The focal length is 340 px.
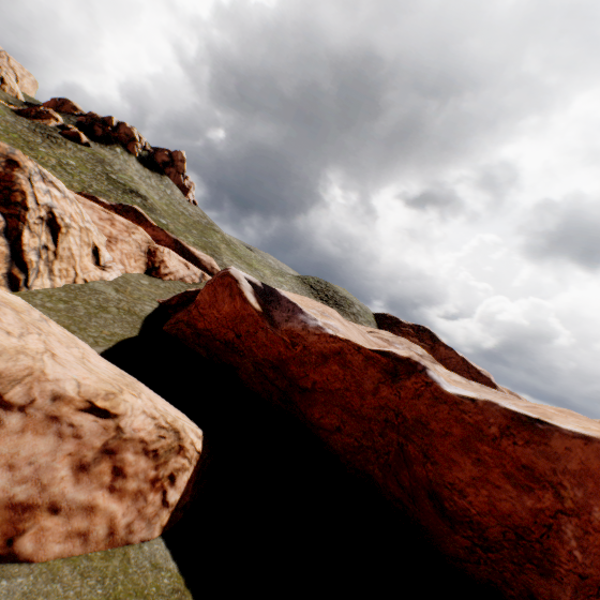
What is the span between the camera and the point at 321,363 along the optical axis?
53.2 ft

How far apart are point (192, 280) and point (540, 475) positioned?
28280 mm

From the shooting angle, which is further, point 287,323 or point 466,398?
point 287,323

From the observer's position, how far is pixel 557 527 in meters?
11.9

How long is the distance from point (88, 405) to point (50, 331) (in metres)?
4.16

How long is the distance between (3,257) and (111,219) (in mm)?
13389

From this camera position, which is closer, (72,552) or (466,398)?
(72,552)

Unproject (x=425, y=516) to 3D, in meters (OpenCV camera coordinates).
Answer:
(5.30, 9.19, 14.75)

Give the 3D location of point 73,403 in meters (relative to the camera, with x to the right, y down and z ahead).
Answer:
(-6.27, 2.86, 9.22)

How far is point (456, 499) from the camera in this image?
1340cm

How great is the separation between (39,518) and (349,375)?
1172 cm

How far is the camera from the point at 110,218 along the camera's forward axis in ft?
92.7

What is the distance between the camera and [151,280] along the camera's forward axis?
2768 cm

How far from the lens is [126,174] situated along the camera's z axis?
5519cm

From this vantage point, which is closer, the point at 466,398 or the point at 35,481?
the point at 35,481

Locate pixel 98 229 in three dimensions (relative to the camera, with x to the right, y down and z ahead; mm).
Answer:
(-15133, -5243, 25025)

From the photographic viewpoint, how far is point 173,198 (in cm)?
6361

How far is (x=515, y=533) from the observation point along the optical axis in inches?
493

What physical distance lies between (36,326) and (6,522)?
609 cm

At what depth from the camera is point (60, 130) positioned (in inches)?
2084

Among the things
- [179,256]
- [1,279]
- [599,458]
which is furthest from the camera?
[179,256]

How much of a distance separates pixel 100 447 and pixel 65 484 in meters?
1.10

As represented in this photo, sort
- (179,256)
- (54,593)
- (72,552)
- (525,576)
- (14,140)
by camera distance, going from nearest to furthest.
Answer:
1. (54,593)
2. (72,552)
3. (525,576)
4. (179,256)
5. (14,140)
